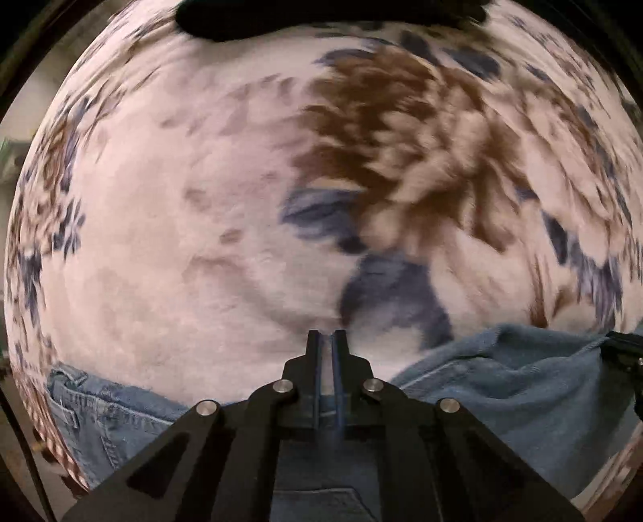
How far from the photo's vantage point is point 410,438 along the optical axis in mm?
52

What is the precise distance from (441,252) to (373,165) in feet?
0.179

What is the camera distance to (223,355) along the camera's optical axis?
0.108m

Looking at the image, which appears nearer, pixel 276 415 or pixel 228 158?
pixel 276 415

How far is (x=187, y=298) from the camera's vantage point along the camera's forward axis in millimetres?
110

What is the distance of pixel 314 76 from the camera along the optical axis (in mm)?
116

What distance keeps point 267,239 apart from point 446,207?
0.295 feet

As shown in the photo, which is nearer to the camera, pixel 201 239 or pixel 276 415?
pixel 276 415

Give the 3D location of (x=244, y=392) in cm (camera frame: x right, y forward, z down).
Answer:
(-3.7, 10.5, 5.9)

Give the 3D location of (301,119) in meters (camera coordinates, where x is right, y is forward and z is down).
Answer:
(-0.011, 0.115, -0.083)

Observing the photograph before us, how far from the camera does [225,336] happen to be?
0.356ft

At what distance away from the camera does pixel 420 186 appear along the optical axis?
0.362 ft

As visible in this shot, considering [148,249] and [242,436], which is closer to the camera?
[242,436]

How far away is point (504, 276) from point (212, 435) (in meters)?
0.147

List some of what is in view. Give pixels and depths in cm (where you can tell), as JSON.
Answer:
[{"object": "dark garment", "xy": [321, 15]}, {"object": "floral blanket", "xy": [200, 200], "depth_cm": 11.3}]

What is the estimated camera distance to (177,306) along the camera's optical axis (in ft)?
0.361

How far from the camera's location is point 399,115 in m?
0.114

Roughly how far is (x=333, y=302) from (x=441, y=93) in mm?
150
